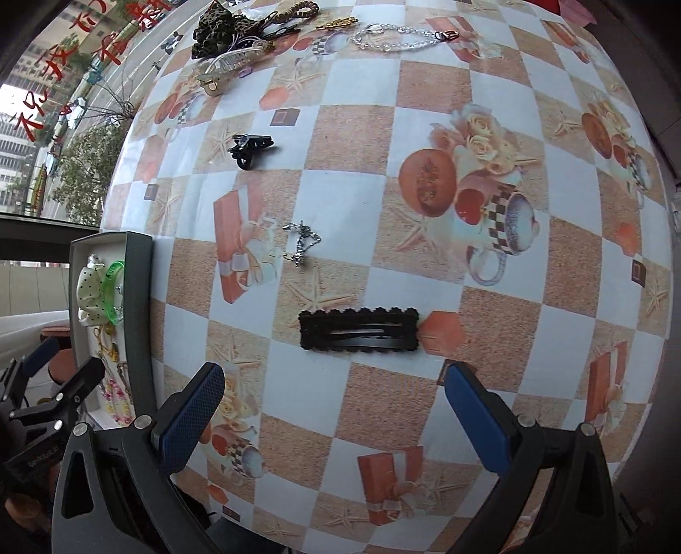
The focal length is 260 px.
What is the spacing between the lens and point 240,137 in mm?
187

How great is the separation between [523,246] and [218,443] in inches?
12.54

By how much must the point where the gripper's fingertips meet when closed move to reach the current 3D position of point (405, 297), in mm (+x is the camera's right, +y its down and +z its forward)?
(47, -33, 41)

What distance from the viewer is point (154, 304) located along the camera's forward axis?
9.18 inches

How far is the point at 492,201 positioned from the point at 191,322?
10.59 inches

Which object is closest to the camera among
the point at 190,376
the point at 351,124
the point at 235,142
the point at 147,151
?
the point at 351,124

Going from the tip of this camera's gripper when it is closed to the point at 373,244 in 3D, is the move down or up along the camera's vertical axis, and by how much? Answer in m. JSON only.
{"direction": "up", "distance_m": 0.068}

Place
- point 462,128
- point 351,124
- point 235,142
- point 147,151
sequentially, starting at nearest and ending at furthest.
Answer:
point 462,128, point 351,124, point 235,142, point 147,151

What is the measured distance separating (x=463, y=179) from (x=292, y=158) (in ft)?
0.436

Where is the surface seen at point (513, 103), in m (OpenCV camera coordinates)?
(0.153, -0.160, 0.140)

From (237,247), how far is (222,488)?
267 millimetres

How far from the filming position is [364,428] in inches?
6.97

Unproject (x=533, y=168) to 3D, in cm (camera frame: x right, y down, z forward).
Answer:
(15.3, -9.4, 14.0)

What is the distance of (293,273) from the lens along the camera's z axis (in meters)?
0.191

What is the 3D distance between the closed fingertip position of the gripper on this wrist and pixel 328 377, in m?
0.061

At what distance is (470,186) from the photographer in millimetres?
156

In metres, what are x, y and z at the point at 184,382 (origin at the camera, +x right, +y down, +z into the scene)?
(-0.151, 0.092, 0.223)

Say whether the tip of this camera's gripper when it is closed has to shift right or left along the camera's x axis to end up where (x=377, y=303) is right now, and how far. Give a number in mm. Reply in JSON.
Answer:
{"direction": "right", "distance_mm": 29}

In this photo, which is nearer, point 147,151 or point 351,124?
point 351,124

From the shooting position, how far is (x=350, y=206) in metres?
0.179

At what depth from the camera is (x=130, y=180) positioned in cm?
24.9

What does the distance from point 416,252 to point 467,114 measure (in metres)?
0.126

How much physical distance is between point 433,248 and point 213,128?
246 mm

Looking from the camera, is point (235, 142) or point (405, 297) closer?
point (405, 297)

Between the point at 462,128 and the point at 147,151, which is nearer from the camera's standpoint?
the point at 462,128

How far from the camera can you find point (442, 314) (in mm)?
163

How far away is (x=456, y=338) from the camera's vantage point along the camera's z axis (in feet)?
0.527
